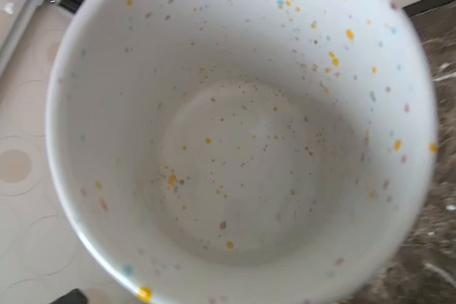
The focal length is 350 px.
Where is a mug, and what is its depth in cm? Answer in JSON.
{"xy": [256, 7], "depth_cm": 10.9}
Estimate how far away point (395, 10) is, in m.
0.087
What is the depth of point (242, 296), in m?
0.074
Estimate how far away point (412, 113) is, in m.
0.084
